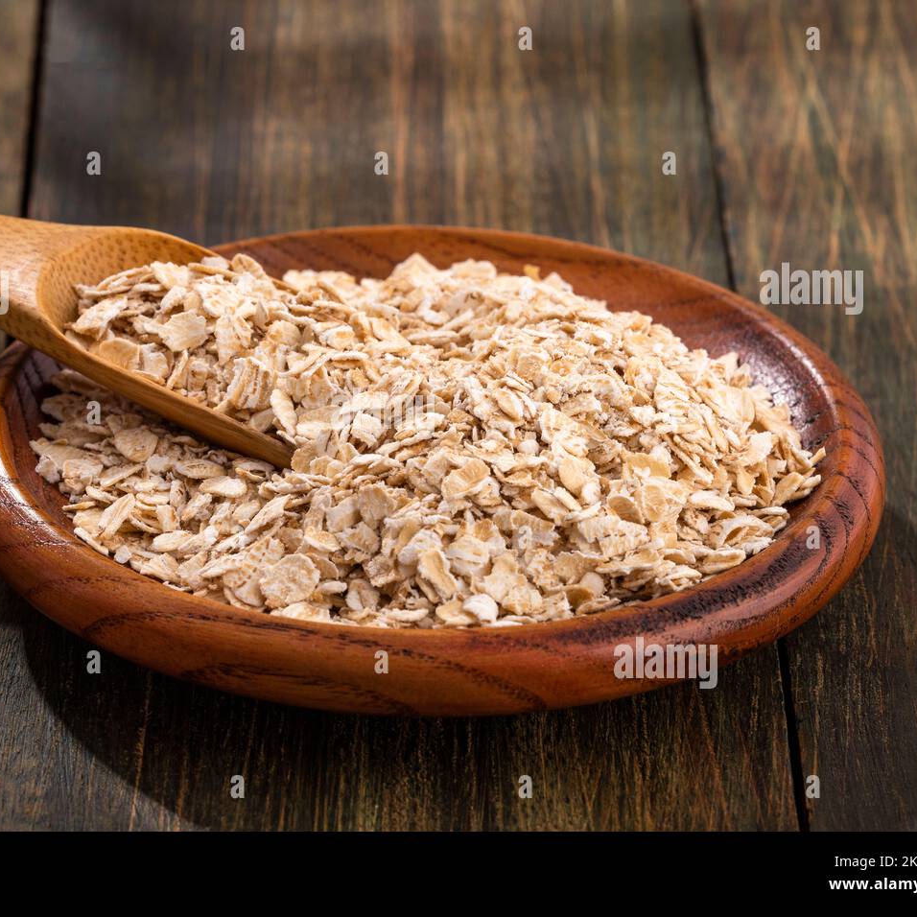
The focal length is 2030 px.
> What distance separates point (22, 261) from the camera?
37.4 cm
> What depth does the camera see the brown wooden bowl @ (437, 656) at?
31.0 cm
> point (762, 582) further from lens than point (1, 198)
no
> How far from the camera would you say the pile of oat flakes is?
33.8 cm
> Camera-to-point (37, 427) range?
37.3 cm
